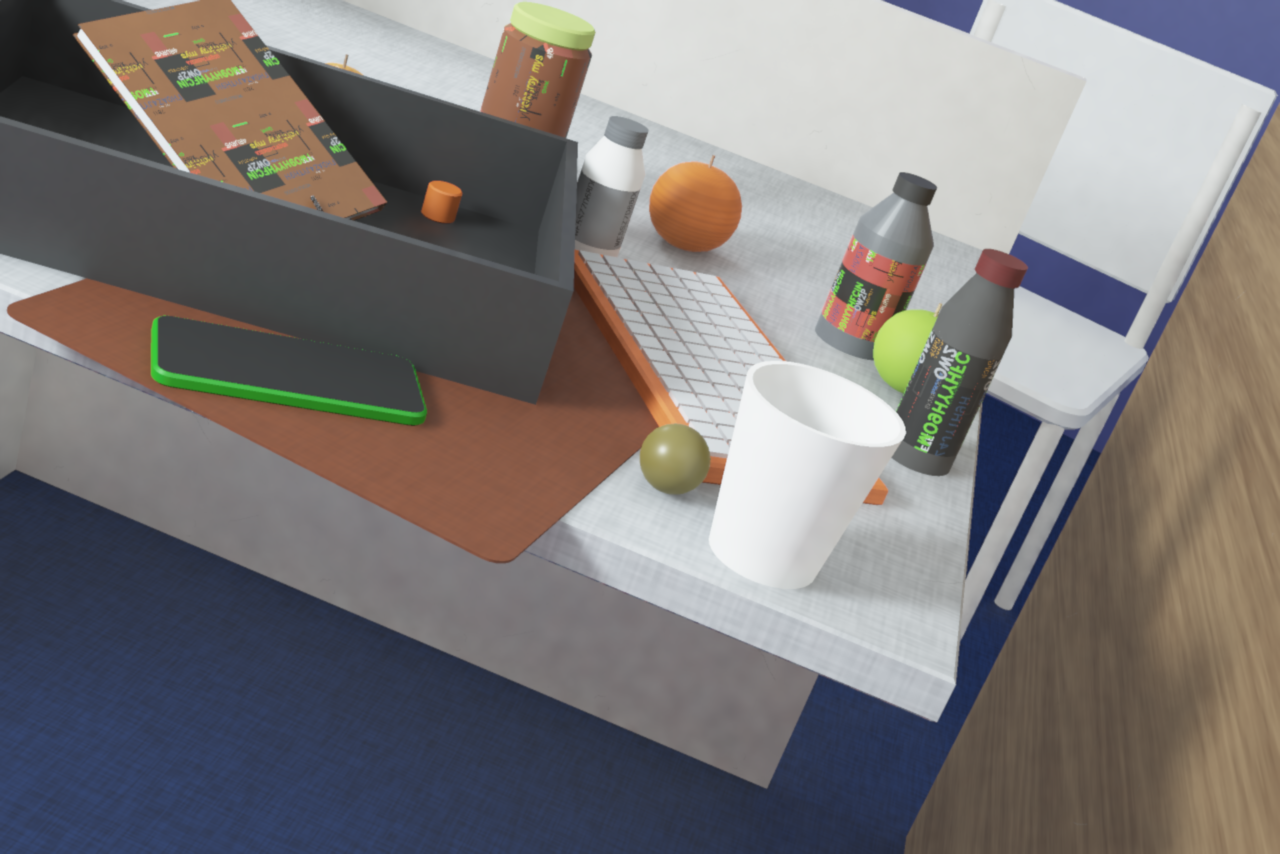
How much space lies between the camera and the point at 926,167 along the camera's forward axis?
5.117 feet

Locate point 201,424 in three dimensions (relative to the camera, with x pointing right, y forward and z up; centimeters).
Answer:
(-51.0, 185.6, 0.3)

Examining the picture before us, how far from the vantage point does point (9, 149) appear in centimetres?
86.2

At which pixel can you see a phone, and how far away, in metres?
[285, 371], 0.856 metres

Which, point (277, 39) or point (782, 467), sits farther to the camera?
point (277, 39)

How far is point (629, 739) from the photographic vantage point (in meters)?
1.857

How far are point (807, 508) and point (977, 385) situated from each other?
0.248 metres

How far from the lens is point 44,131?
0.864m

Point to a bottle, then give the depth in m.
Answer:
[610, 187], 1.152 m

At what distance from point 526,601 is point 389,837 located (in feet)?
1.145

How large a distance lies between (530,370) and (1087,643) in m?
0.673

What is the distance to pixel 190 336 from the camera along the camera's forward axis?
0.856m

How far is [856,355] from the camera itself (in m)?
1.189

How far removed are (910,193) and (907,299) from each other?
0.262 ft

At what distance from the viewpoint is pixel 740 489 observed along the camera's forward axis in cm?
82.4

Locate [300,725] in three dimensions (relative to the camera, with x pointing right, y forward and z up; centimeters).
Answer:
(-36.0, 169.3, -31.7)

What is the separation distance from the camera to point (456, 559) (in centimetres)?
184.3

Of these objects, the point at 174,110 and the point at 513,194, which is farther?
the point at 513,194

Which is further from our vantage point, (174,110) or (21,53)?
(21,53)
